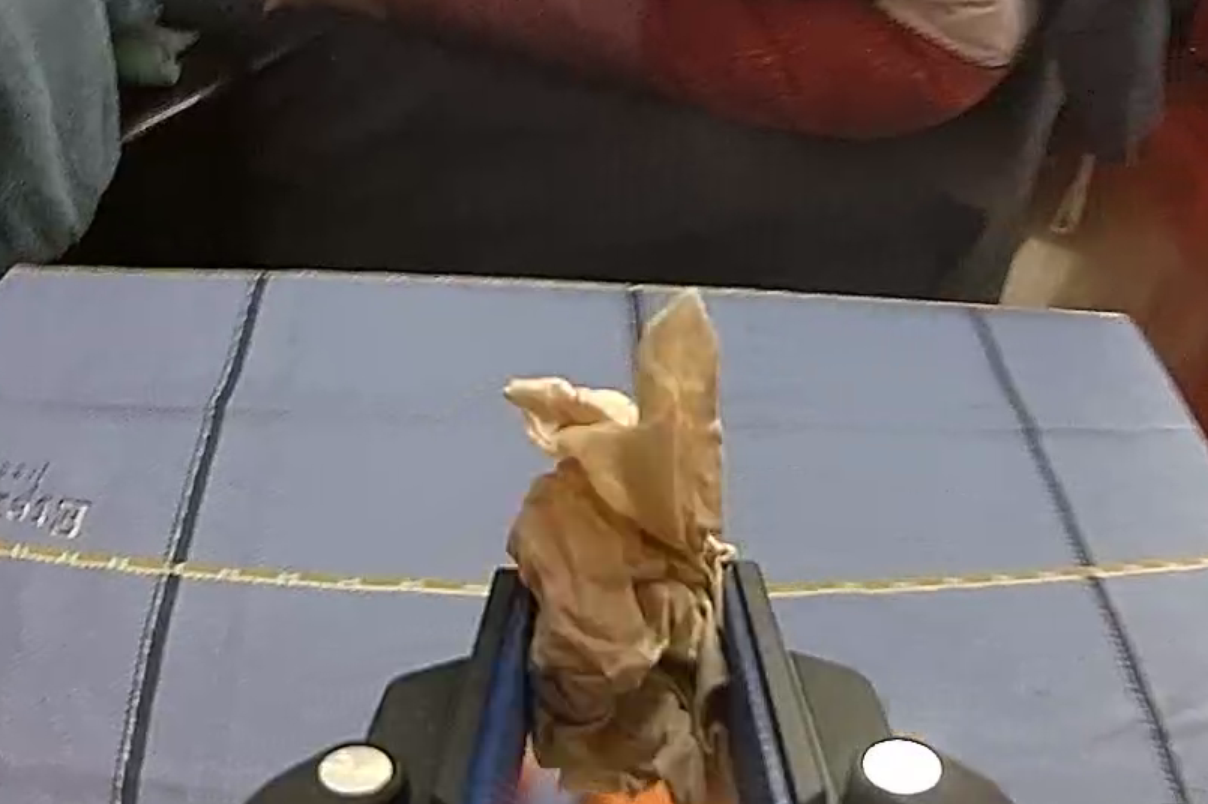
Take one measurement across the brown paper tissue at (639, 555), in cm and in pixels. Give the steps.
True size ≈ 2.6 cm
Endpoints: (516, 562), (728, 550)
Apparent size = √((728 − 516)² + (562 − 550)²) = 212 px
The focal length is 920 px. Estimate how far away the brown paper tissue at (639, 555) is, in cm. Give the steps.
Distance = focal length × true size / apparent size = 920 × 2.6 / 212 = 11.3 cm
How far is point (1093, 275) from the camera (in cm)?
140.4
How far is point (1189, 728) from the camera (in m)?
0.27
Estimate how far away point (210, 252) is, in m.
0.74
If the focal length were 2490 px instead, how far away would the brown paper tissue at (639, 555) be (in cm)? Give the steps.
Distance = focal length × true size / apparent size = 2490 × 2.6 / 212 = 30.5 cm
